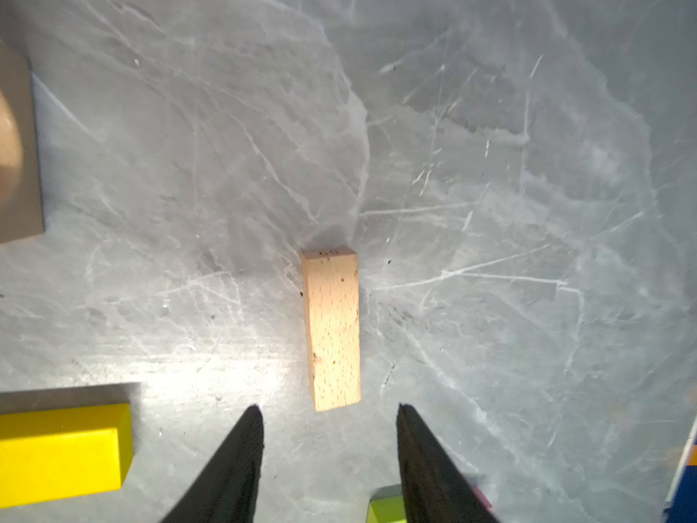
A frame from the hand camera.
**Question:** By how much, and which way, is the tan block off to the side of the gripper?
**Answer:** 0.3 cm right

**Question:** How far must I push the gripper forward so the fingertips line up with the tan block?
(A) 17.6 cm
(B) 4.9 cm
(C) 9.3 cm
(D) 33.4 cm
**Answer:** (B) 4.9 cm

